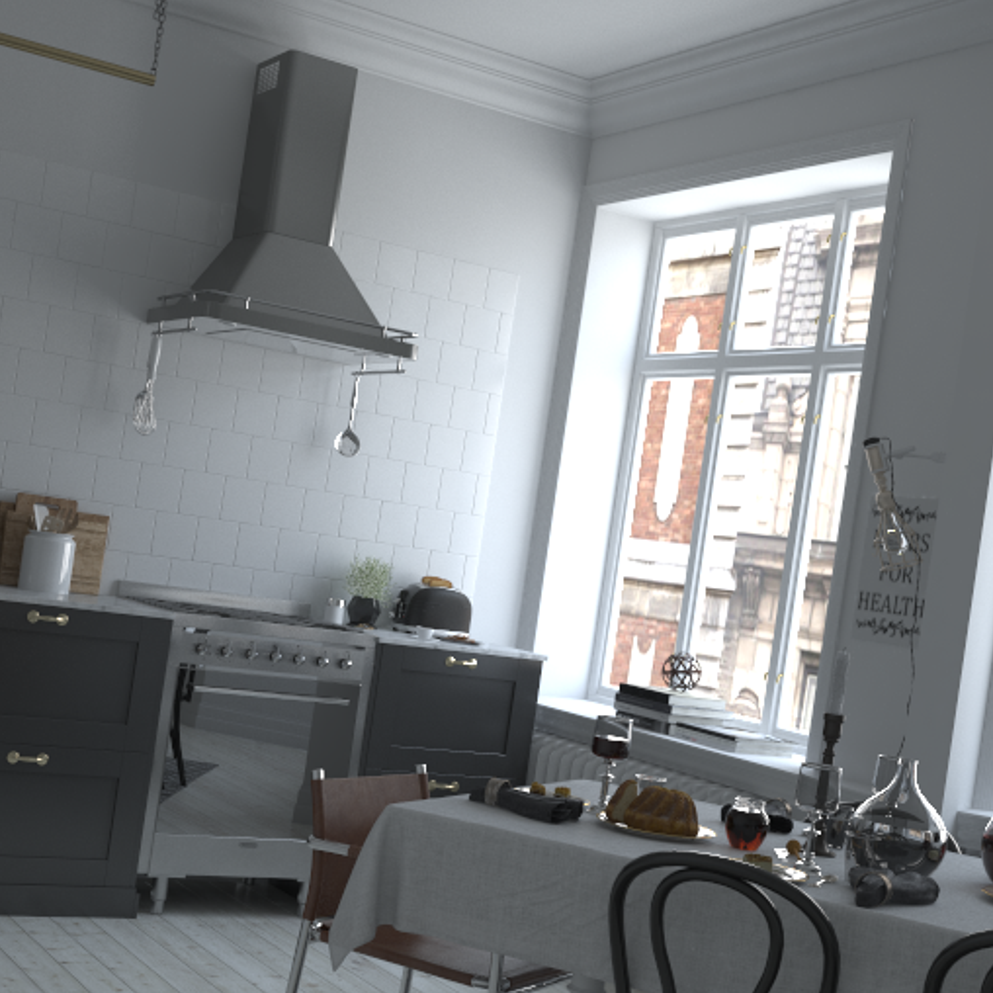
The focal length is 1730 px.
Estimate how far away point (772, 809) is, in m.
4.005
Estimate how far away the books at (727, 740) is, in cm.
604.3
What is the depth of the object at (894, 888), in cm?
318.4
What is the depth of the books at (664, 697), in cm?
637.1
